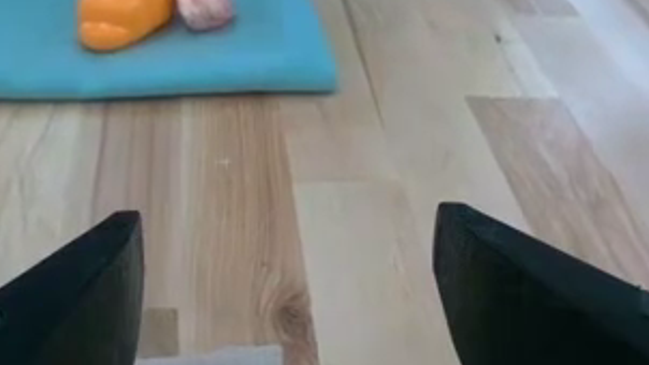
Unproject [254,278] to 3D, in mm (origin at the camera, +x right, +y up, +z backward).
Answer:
(-25, -33, -246)

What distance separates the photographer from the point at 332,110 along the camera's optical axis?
317 mm

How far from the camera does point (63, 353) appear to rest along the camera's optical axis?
68 mm

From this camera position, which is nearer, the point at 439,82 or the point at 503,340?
the point at 503,340

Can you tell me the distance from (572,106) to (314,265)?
0.538 feet

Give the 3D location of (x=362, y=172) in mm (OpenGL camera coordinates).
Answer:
(14, 4, -291)

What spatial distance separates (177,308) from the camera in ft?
0.761

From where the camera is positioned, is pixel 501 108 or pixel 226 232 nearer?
pixel 226 232

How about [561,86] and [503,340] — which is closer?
[503,340]

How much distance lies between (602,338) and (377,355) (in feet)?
0.544

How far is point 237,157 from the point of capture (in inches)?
11.28

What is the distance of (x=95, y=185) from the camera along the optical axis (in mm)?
264

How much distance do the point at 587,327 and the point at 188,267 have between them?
0.185 m

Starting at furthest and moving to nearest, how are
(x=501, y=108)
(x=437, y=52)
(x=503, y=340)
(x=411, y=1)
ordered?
(x=411, y=1), (x=437, y=52), (x=501, y=108), (x=503, y=340)

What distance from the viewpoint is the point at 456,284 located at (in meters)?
0.103

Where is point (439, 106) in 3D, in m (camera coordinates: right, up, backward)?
(0.052, 0.036, -0.331)

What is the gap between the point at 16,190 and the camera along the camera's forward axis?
0.255 meters

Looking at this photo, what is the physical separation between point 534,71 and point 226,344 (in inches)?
8.60

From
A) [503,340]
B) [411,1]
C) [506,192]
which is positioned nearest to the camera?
[503,340]

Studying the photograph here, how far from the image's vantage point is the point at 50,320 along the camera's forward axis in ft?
0.220

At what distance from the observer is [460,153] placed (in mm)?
309

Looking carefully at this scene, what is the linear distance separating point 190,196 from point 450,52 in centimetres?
16.7

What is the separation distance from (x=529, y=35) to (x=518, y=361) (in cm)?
32.6
